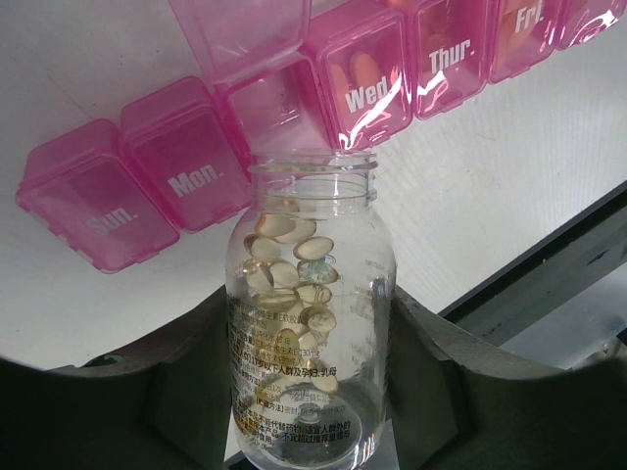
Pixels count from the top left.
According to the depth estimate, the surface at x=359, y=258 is 0.103 metres from the camera.
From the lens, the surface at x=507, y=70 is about 0.130 metres away.
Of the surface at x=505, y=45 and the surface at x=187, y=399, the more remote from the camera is the surface at x=505, y=45.
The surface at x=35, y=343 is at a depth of 0.160 metres.
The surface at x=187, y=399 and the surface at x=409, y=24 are 0.110 metres apart.
